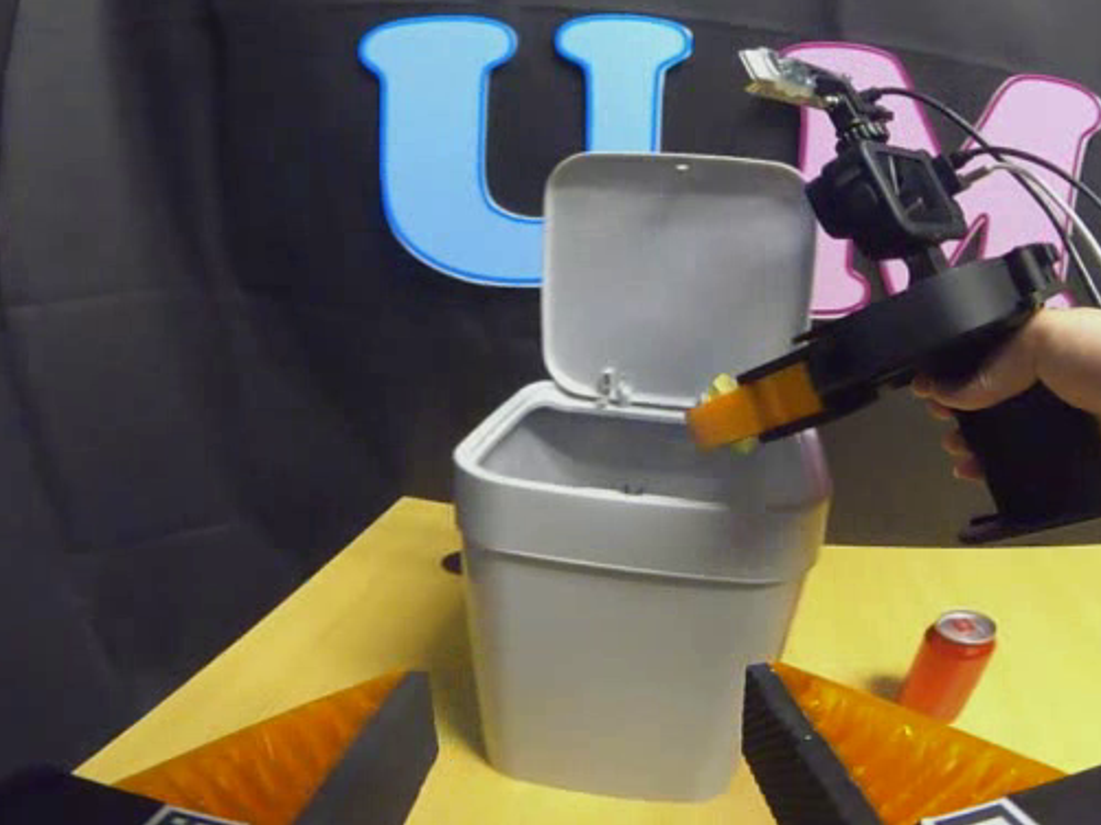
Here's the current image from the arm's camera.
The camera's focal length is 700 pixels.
What's the camera's distance to the can? In centimeters, please. Answer: ~44.7 cm
the lid at pixel [672, 229], width
In centimeters, please. Answer: ~18.7 cm
Compute the norm of the vector from the can at pixel [966, 635] to the lid at pixel [672, 229]. In centimeters, please. Answer: ~42.2 cm
what depth is the lid at pixel [672, 229] at
In centimeters, please. Answer: ~47.2 cm
